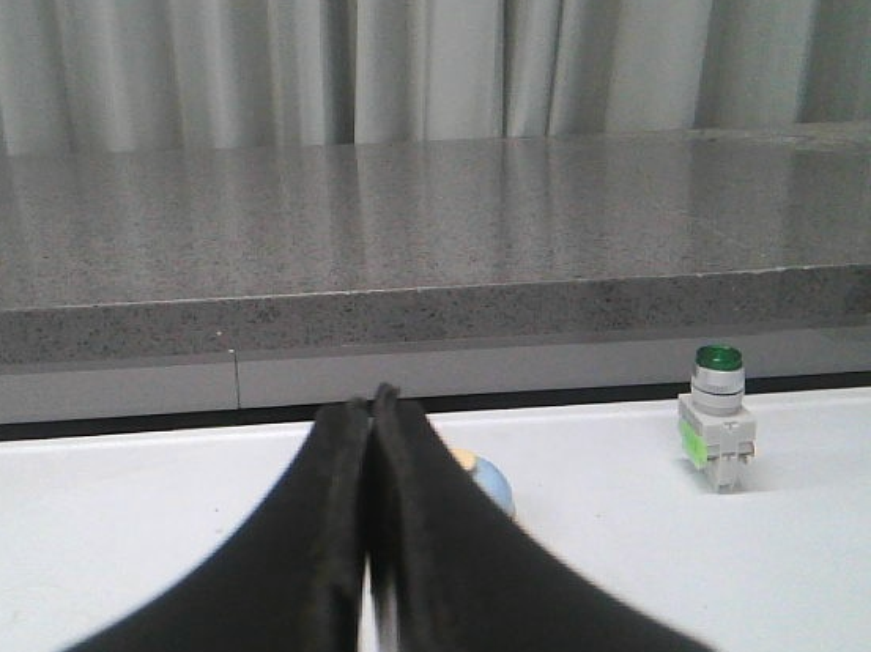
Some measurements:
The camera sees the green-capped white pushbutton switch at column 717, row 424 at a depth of 43.4 centimeters.
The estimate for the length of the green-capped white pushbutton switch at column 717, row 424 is 8.5 centimeters.
